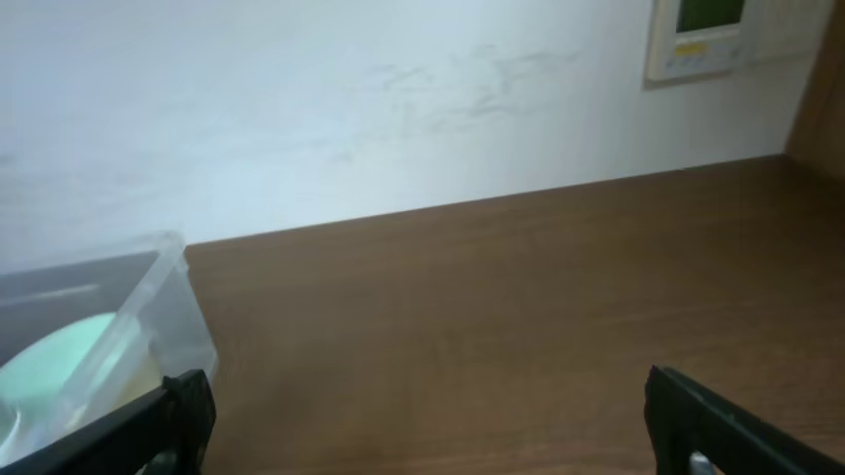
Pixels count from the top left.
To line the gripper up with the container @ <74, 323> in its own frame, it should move 32.5 centimetres to the left and 17.0 centimetres down.
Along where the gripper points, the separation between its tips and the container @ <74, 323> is 25.4 centimetres.
